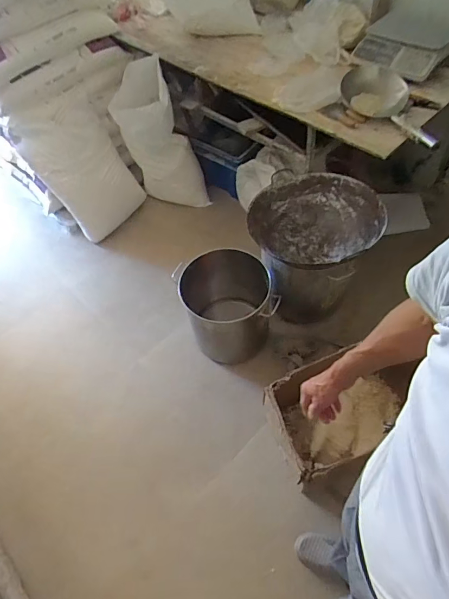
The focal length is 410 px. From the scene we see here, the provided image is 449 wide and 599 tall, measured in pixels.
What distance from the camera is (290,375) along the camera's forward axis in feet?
4.888

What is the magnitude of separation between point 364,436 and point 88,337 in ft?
4.565

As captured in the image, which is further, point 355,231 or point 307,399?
point 355,231

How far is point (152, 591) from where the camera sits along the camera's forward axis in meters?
1.498

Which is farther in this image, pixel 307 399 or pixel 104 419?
pixel 104 419

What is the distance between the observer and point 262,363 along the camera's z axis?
192.4cm

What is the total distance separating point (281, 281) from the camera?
72.49 inches

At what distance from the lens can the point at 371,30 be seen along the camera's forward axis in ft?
6.133

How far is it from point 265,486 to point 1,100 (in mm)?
2263

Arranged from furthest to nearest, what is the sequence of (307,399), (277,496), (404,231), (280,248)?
1. (404,231)
2. (280,248)
3. (277,496)
4. (307,399)

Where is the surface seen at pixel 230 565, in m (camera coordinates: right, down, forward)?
(0.021, 0.989, 1.538)

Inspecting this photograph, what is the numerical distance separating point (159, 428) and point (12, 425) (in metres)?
0.666

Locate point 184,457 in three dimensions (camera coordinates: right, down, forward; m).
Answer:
(-0.176, 0.688, 1.796)

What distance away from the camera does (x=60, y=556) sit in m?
1.532

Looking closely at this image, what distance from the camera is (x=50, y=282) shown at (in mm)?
2257

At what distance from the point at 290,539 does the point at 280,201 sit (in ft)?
4.624

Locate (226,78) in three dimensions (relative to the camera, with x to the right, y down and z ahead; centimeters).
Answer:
(1.2, -106.8, 200.0)

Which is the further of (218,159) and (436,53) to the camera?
(218,159)

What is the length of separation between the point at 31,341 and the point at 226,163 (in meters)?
1.493

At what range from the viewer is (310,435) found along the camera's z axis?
5.554 feet

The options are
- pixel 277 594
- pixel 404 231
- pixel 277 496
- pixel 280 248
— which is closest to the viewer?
pixel 277 594

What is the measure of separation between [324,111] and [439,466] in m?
1.687

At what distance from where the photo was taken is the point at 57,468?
1762 millimetres
